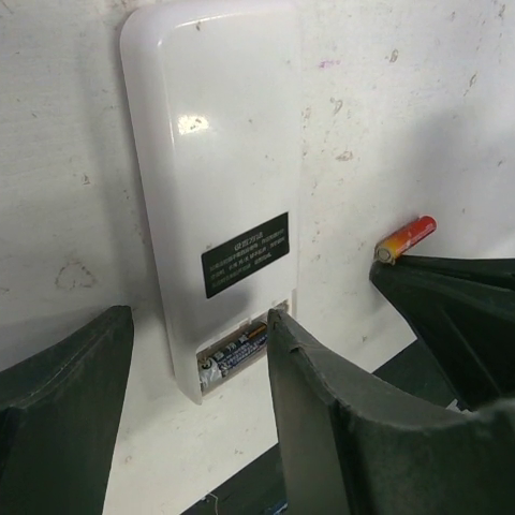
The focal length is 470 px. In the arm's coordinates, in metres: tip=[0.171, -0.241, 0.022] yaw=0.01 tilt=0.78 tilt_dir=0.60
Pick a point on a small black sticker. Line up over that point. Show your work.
Small black sticker: at (258, 247)
Where the gripper would land: (197, 315)
Error right in the image ≈ 0.025 m
Error up in the image ≈ 0.018 m
Image right, in the arm's axes = (cos(yaw), sin(yaw)) = (cos(0.01), sin(0.01)) = (1.000, 0.010)
Image up, in the arm's axes = (-sin(yaw), cos(yaw)) = (-0.010, 1.000)
Move = error right * image right + error up * image up = 0.025 * (1.000, 0.010) + 0.018 * (-0.010, 1.000) = (0.025, 0.018) m
Target = tip + move = (0.171, -0.241) + (0.025, 0.018) = (0.196, -0.223) m
Distance to move = sqrt(0.025^2 + 0.018^2) = 0.031 m
Lined up before moving (within 0.02 m)? 0.031 >= 0.02, so no
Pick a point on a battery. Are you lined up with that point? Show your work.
Battery: at (415, 231)
Where the gripper would land: (197, 315)
Error right in the image ≈ 0.151 m
Error up in the image ≈ -0.015 m (measured parallel to the ground, though from here the point appears above the landing spot)
Image right, in the arm's axes = (cos(yaw), sin(yaw)) = (cos(0.01), sin(0.01)) = (1.000, 0.010)
Image up, in the arm's axes = (-sin(yaw), cos(yaw)) = (-0.010, 1.000)
Move = error right * image right + error up * image up = 0.151 * (1.000, 0.010) + (-0.015) * (-0.010, 1.000) = (0.151, -0.013) m
Target = tip + move = (0.171, -0.241) + (0.151, -0.013) = (0.322, -0.254) m
Distance to move = sqrt(0.151^2 + (-0.013)^2) = 0.152 m
Lined up (within 0.02 m)? 0.152 >= 0.02, so no
